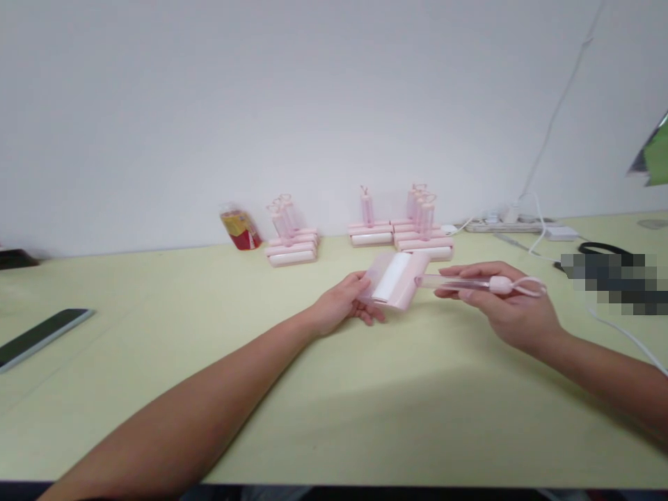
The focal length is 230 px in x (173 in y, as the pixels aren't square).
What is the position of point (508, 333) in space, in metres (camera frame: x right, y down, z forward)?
(0.164, 0.104, 0.201)

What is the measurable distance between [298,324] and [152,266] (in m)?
0.548

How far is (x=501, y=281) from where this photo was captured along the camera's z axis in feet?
0.709

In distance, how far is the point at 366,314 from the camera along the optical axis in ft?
1.189

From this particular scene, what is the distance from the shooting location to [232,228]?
651 mm

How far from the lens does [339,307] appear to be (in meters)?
0.305

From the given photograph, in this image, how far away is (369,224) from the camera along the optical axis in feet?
1.955

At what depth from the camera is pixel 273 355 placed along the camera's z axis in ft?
0.901

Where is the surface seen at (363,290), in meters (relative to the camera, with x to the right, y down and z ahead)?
(0.044, 0.077, 0.324)

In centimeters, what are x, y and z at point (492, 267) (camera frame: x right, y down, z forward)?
(16.7, 2.4, 22.8)

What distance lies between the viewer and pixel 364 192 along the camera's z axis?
0.544 metres

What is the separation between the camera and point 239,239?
0.678 meters

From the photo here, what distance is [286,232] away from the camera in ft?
1.791

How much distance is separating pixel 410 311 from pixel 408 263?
11.8 centimetres

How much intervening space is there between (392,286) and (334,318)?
0.097m
